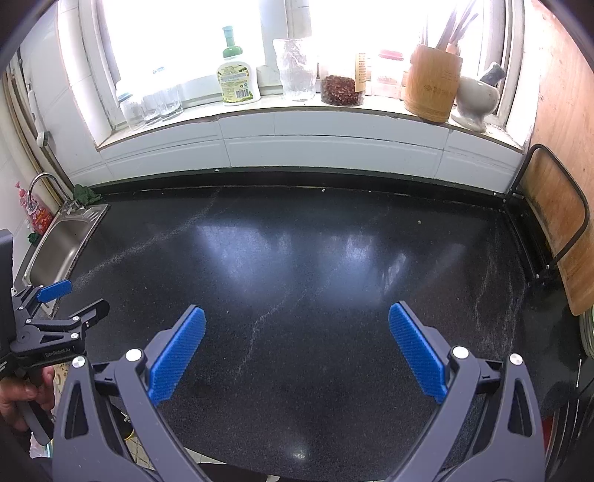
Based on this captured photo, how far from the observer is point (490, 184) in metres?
0.375

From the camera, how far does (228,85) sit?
13.59 inches

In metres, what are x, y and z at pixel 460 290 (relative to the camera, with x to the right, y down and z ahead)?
(0.267, 0.078, 0.303)

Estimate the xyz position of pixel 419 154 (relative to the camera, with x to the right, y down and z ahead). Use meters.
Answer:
(0.234, -0.175, 0.375)

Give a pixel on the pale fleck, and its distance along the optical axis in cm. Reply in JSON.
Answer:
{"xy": [418, 222], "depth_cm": 39.5}

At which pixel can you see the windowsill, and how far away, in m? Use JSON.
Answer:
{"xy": [289, 104], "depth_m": 0.354}

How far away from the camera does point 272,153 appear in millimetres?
434

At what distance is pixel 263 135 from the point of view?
40.4 centimetres

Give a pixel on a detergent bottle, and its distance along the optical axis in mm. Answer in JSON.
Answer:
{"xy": [237, 79], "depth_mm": 335}

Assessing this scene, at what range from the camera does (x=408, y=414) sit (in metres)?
0.207

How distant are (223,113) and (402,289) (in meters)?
0.445

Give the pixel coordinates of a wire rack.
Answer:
(584, 213)

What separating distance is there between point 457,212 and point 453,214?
14 millimetres

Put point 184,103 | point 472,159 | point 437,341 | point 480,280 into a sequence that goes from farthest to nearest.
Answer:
point 184,103 > point 472,159 > point 480,280 > point 437,341

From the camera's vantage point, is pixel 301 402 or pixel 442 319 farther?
pixel 442 319

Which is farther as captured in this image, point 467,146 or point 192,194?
point 192,194

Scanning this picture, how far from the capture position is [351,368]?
258mm

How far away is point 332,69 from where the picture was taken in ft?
1.002

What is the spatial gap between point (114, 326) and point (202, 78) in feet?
1.767

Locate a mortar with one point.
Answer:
(476, 96)

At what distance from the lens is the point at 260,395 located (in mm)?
242

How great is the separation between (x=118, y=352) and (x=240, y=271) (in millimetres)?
277

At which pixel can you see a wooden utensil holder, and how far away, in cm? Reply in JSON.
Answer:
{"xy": [432, 85], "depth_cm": 25.6}
